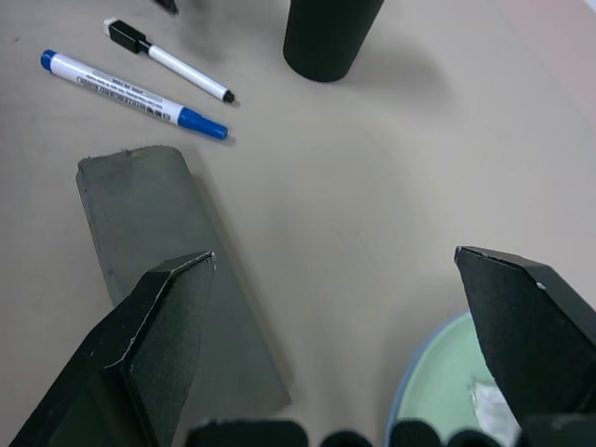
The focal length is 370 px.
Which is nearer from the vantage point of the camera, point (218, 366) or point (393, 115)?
point (218, 366)

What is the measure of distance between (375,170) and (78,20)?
0.24 meters

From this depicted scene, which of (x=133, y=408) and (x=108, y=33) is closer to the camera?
(x=133, y=408)

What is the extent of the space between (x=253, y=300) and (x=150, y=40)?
8.16 inches

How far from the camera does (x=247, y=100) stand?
0.859 ft

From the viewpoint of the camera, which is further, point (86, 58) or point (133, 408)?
point (86, 58)

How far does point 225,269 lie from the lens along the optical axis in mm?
183

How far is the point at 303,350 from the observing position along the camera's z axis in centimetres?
18.9

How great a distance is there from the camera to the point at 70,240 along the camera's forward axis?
18.8 centimetres

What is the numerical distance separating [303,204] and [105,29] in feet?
0.62

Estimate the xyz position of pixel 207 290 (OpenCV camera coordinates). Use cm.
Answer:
(-2.3, 1.8, 9.8)

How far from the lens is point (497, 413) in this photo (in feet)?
0.61

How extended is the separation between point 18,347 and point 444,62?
0.38m

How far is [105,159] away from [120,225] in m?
0.04

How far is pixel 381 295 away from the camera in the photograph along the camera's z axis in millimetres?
214

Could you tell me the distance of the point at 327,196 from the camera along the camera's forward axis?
0.24 m

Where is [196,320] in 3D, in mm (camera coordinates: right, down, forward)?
(-24, 25, 92)

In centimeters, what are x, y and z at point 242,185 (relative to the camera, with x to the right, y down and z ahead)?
(-3.1, -2.3, 22.7)

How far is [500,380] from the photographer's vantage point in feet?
0.27

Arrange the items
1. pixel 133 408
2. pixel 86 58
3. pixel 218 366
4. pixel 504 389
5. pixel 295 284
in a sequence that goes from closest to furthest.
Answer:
pixel 133 408, pixel 504 389, pixel 218 366, pixel 295 284, pixel 86 58

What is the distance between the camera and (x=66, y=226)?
0.19m

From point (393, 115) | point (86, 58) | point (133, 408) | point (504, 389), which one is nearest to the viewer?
point (133, 408)

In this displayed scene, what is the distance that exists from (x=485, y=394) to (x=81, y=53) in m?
0.33
